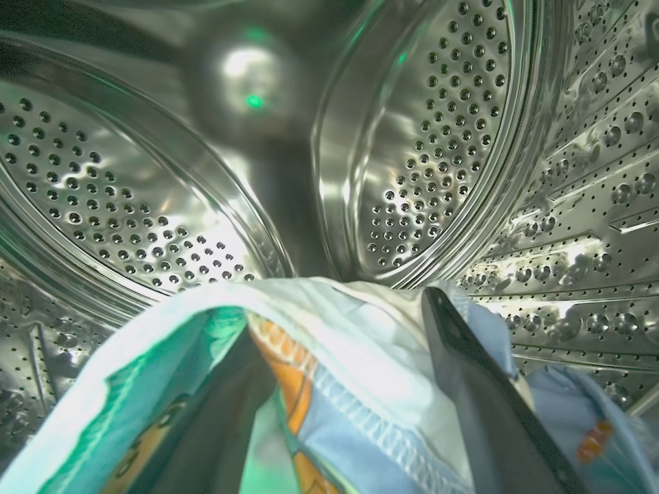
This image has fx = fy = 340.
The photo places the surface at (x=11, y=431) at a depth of 24.1 cm.
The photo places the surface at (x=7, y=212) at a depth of 33.2 cm.
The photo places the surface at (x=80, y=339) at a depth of 33.0 cm.
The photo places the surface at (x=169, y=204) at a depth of 35.3 cm.
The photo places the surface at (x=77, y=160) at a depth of 32.5 cm.
